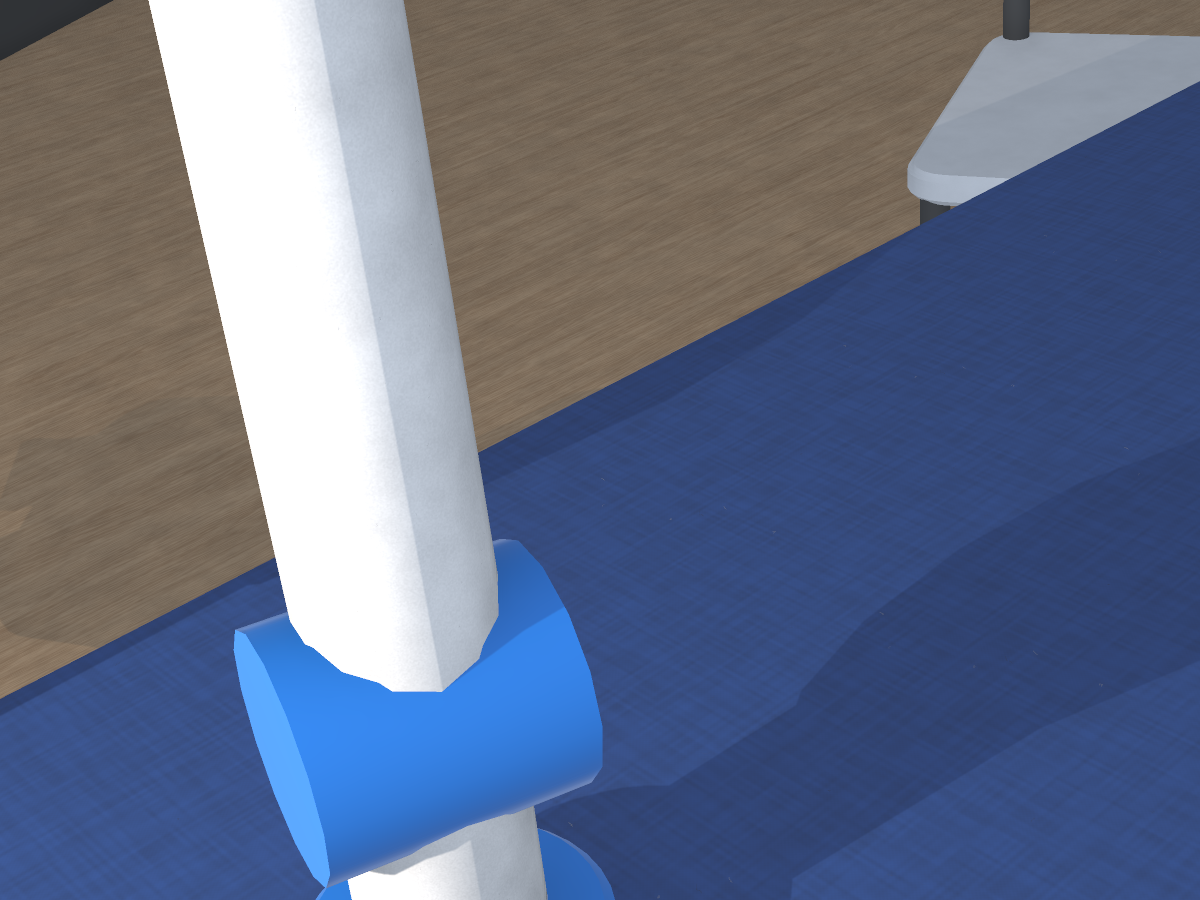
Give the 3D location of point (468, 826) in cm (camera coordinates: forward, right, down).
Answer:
(61.2, -4.3, 12.2)

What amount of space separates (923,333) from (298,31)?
0.674 m

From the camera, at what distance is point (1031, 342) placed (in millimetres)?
1082

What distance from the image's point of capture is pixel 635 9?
3.817 m

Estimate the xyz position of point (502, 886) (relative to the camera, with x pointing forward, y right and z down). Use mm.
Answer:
(632, -33, 146)

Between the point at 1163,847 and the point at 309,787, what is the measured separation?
339mm

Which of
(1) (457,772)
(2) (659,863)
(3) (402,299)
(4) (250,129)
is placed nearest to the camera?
(4) (250,129)

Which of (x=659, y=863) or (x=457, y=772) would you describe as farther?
(x=659, y=863)

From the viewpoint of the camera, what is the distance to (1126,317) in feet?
3.598

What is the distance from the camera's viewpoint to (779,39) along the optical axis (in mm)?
3562

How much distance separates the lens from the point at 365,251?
51.8 centimetres

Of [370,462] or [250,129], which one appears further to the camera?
[370,462]

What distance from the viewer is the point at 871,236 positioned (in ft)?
9.004

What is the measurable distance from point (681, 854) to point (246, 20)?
1.284ft

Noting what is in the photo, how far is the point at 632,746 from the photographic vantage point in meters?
0.802

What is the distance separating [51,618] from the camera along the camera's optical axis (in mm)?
2080

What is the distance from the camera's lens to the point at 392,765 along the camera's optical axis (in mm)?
578

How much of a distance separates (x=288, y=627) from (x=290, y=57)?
192 millimetres

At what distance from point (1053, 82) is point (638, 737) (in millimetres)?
1287

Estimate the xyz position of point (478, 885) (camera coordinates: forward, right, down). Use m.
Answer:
(0.624, -0.040, 0.144)

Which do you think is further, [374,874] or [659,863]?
[659,863]

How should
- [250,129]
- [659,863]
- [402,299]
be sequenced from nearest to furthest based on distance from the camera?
[250,129] < [402,299] < [659,863]

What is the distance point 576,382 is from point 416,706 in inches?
73.48
